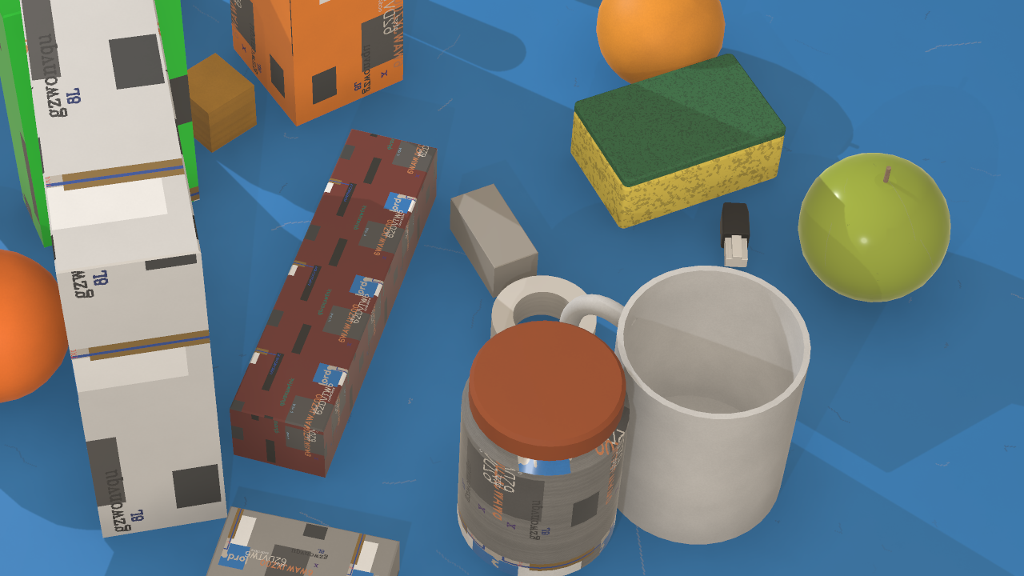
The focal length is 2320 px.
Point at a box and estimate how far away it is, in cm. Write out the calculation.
Position in the image: (334, 305)
Edge pixels: (284, 281), (386, 321)
Apparent size = √((386 − 284)² + (321 − 281)²) = 110 px
True size ≈ 5.7 cm
Distance from the camera = focal length × true size ÷ apparent size = 2320 × 5.7 ÷ 110 = 120.2 cm
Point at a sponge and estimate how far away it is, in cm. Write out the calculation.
Position in the image: (676, 140)
Edge pixels: (583, 170), (771, 107)
Apparent size = √((771 − 583)² + (170 − 107)²) = 198 px
True size ≈ 10.7 cm
Distance from the camera = focal length × true size ÷ apparent size = 2320 × 10.7 ÷ 198 = 125.4 cm
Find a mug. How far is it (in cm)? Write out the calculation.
Position in the image: (710, 368)
Edge pixels: (666, 272), (747, 530)
Apparent size = √((747 − 666)² + (530 − 272)²) = 270 px
True size ≈ 13.5 cm
Distance from the camera = focal length × true size ÷ apparent size = 2320 × 13.5 ÷ 270 = 116.0 cm
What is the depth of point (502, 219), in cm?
121.5
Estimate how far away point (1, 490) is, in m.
1.126
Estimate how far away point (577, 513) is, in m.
1.062
